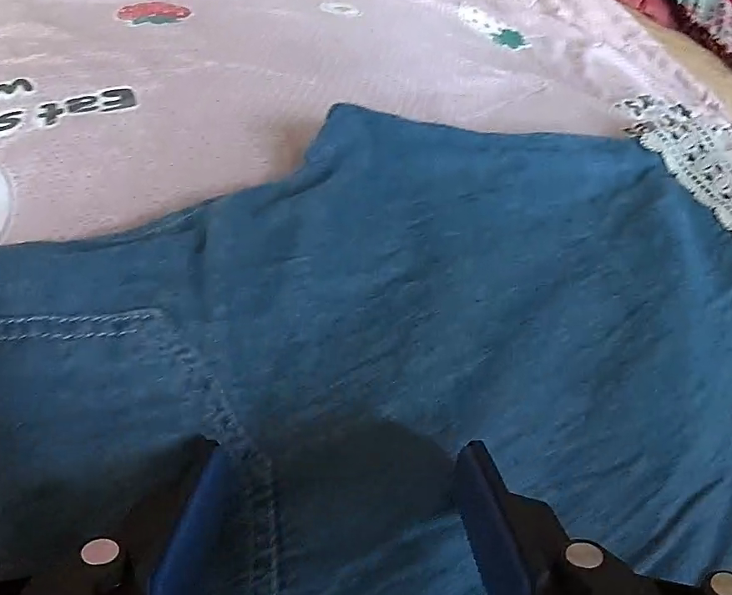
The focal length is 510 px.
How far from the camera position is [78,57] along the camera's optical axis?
0.822 feet

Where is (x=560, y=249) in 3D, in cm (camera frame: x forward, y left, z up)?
(19.4, -7.7, 2.0)

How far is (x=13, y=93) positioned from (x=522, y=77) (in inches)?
13.55

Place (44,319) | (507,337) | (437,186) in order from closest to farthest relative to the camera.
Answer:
(44,319) → (507,337) → (437,186)

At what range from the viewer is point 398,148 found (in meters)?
0.21

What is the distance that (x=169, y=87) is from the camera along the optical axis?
0.24 meters

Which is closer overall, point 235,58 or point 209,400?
point 209,400

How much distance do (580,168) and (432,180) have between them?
0.10m

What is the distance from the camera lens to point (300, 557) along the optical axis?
10.4 cm

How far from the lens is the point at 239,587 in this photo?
96 millimetres

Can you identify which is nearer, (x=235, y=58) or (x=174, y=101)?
(x=174, y=101)

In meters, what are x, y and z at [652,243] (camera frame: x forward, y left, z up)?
(0.218, -0.137, 0.028)

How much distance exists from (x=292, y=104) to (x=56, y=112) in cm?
12.4

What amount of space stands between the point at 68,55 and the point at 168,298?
0.23 m

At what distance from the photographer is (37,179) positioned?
0.597ft

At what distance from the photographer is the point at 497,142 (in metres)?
0.24

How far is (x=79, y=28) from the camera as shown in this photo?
0.28 meters

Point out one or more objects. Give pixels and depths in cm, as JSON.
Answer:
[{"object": "blue pants", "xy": [307, 334], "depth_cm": 13.8}, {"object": "pale pink strawberry-print blanket", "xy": [257, 50], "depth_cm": 29.0}]
